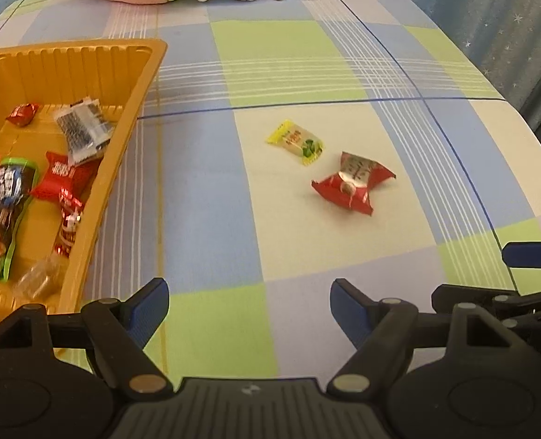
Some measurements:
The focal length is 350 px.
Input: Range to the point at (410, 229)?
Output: 27.2 centimeters
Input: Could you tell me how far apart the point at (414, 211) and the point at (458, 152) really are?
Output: 10.7 centimeters
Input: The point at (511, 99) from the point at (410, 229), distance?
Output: 118.9 centimeters
